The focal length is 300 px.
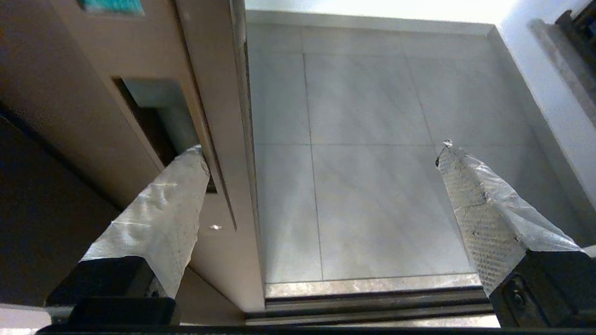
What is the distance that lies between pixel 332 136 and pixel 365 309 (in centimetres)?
75.2

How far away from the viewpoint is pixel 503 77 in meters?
1.708

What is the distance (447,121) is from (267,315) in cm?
125.1

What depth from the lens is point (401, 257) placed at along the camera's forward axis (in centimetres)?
120.1

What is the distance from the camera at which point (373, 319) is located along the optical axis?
1037mm

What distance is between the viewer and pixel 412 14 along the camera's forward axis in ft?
5.737

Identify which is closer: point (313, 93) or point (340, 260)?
point (340, 260)

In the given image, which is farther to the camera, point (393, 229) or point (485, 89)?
point (485, 89)

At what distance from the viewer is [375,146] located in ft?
4.675

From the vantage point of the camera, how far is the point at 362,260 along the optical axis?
1.183 meters

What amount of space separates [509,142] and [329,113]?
92.1 centimetres

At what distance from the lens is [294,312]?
1057 mm

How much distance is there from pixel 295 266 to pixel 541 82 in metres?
1.552

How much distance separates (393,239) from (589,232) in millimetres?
890

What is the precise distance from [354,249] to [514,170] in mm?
909

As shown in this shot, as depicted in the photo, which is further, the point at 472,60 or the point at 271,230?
the point at 472,60

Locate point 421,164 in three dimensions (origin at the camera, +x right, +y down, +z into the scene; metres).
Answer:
(0.573, -0.039, 1.403)

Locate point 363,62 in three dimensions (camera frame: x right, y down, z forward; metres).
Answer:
(0.364, -0.610, 1.659)

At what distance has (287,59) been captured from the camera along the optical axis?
161.2 centimetres

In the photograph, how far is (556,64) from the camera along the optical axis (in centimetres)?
143.6

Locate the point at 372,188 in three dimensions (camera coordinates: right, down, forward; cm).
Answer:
(32.6, 6.7, 132.7)
